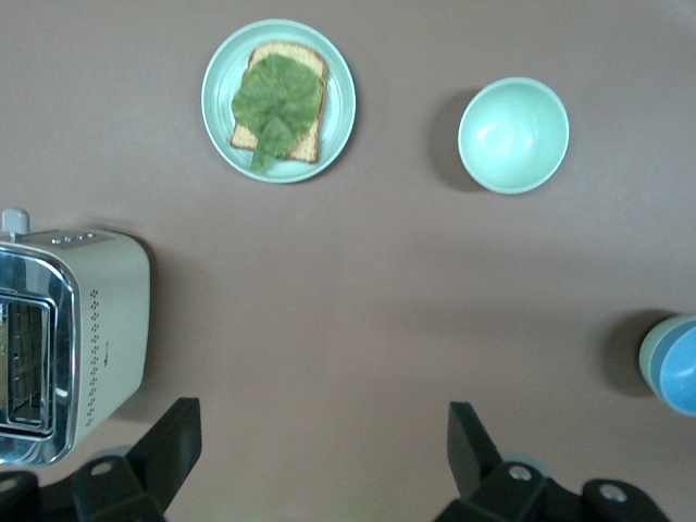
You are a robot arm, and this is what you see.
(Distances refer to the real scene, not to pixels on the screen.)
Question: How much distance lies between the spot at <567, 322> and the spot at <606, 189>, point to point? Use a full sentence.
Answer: From the spot at <567, 322> to the spot at <606, 189> it is 194 mm.

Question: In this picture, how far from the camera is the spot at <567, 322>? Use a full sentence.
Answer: The distance from the camera to the spot at <567, 322> comes out to 609 mm.

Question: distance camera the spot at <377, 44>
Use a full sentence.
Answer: The spot at <377, 44> appears at a camera distance of 548 mm.

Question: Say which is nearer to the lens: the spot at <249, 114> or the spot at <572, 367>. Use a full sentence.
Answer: The nearer to the camera, of the spot at <249, 114> and the spot at <572, 367>, is the spot at <249, 114>.

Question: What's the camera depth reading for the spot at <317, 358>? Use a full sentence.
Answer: Measured from the camera, the spot at <317, 358> is 627 mm away.

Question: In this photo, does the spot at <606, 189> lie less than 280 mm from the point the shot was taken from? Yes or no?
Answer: no

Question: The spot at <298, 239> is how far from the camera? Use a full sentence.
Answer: Looking through the camera, the spot at <298, 239> is about 596 mm away.

